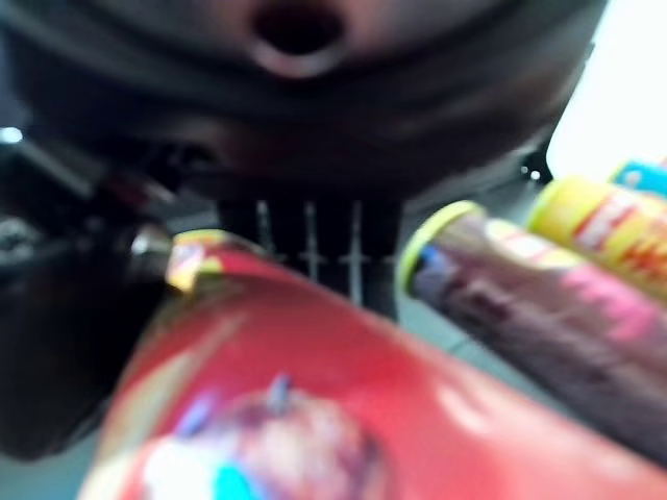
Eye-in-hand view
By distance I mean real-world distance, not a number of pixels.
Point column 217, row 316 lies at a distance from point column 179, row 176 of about 1.2 inches.
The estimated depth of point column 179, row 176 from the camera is 2.5 inches.
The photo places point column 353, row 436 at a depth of 2.0 inches.
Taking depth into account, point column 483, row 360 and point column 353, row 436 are 13.7 inches apart.
